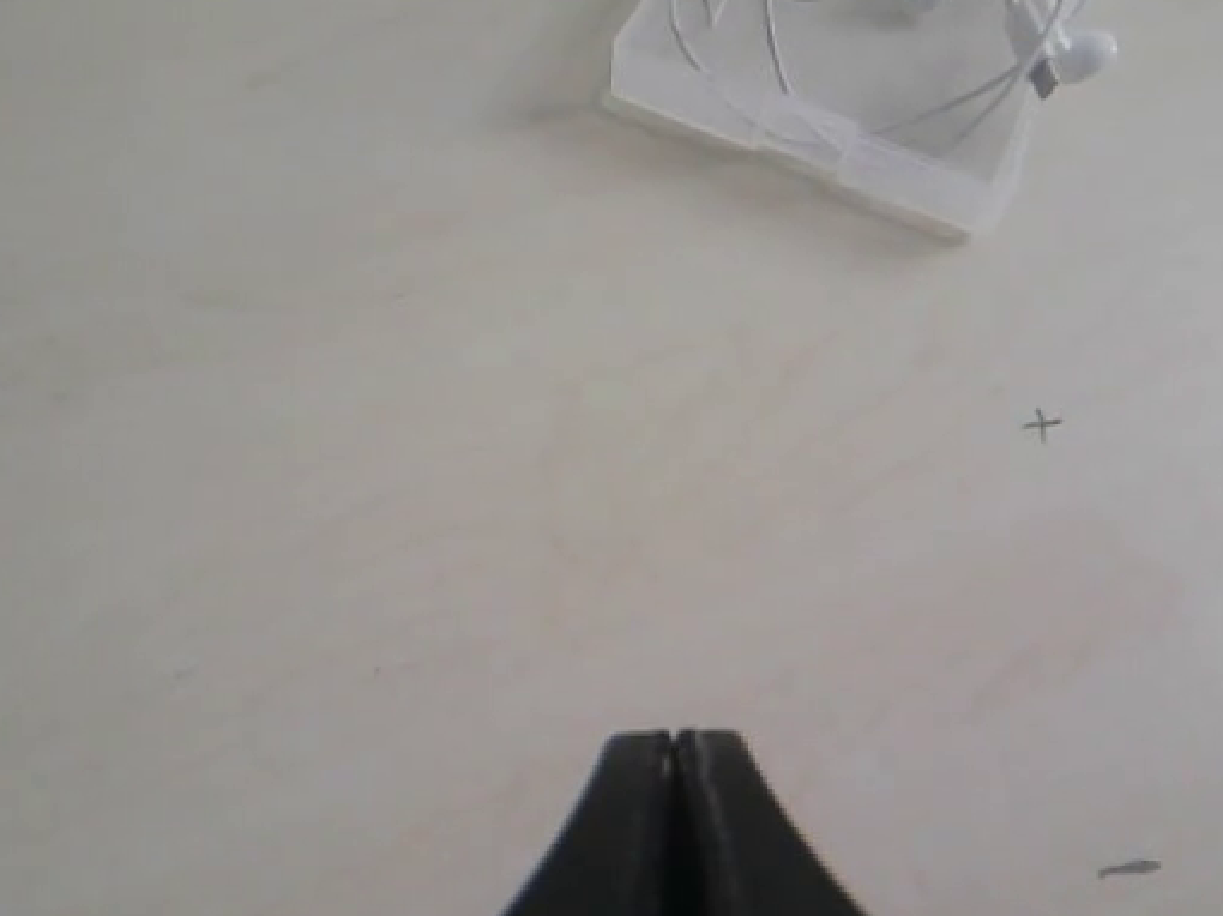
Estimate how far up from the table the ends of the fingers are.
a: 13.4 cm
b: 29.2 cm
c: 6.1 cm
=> a
